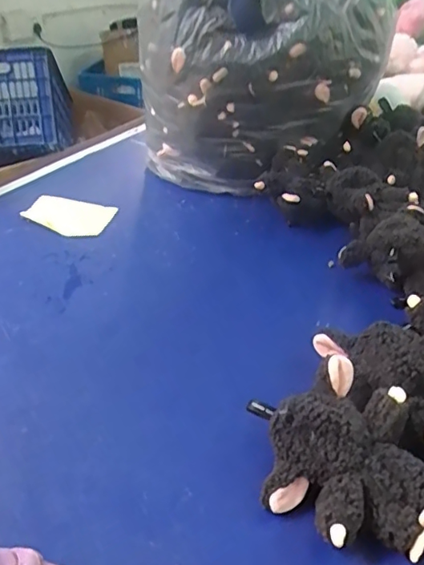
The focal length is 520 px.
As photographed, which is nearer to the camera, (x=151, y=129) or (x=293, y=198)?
(x=293, y=198)

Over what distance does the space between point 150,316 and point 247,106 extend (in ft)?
1.16

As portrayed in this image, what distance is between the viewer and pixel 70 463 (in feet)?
1.41

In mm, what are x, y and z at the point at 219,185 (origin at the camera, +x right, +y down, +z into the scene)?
(11, -151, 814)

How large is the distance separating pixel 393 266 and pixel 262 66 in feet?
1.07

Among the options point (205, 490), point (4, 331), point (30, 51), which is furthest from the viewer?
point (30, 51)

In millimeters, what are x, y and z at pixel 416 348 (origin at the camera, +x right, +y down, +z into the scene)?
(174, 56, 441)

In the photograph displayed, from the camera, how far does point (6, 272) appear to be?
2.072 ft

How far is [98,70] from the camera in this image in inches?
91.31

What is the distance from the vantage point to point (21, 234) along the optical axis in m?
0.70

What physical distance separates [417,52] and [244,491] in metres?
1.22

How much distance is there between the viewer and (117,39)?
2174 millimetres

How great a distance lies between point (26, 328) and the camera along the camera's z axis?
56.7 centimetres

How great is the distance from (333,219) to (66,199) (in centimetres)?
38.2

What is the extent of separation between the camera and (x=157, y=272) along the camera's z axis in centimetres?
64.2

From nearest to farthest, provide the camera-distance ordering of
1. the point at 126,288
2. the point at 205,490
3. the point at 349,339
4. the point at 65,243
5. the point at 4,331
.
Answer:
the point at 205,490, the point at 349,339, the point at 4,331, the point at 126,288, the point at 65,243

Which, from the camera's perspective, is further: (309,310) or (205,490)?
(309,310)

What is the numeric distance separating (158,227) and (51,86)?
1099 mm

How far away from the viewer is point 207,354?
53.3 cm

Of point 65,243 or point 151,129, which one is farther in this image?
point 151,129

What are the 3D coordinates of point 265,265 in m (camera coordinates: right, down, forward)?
(0.069, -0.022, 0.669)

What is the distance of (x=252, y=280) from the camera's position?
0.64 metres

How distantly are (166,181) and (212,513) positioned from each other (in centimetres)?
56.3
